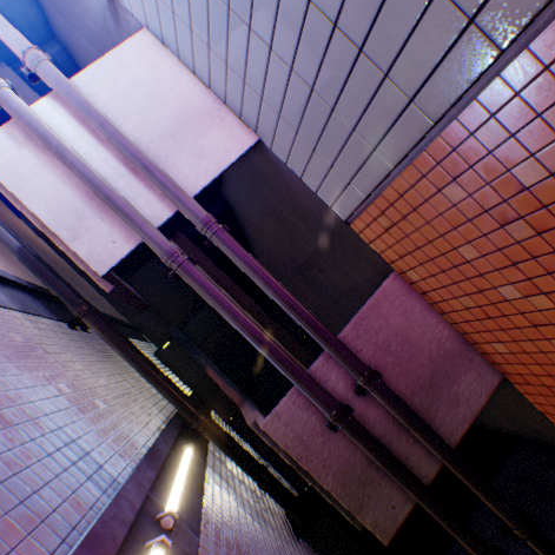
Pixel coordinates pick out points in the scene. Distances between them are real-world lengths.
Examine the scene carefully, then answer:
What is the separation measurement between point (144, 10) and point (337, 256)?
13.5ft

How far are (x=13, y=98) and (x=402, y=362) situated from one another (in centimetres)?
543

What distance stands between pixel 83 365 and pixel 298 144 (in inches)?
145

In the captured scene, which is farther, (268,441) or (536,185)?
(268,441)

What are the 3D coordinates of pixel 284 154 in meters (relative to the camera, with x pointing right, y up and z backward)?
(0.10, 1.57, -4.96)

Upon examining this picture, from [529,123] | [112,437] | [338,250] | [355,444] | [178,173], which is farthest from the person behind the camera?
[338,250]

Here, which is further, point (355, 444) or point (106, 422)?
point (355, 444)

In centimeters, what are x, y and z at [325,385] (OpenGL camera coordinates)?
(61, -135, -458)

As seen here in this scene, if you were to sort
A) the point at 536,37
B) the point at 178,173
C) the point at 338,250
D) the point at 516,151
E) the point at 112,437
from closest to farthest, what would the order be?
the point at 536,37 → the point at 516,151 → the point at 112,437 → the point at 178,173 → the point at 338,250

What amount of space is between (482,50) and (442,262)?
2.26m

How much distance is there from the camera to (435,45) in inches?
100

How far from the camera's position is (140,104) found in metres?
4.98

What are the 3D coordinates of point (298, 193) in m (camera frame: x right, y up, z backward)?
(0.32, 1.18, -5.44)

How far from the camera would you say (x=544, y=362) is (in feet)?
13.4

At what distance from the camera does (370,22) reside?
9.14ft

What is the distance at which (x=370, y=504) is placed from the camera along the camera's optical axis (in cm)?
436

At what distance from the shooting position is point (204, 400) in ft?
35.5

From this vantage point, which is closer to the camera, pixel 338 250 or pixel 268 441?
pixel 268 441

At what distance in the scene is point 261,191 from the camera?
633cm

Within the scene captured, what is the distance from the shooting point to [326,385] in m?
4.58

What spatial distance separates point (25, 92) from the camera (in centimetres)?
758

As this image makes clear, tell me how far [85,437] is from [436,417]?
13.1 feet

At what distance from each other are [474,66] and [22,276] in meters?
6.58
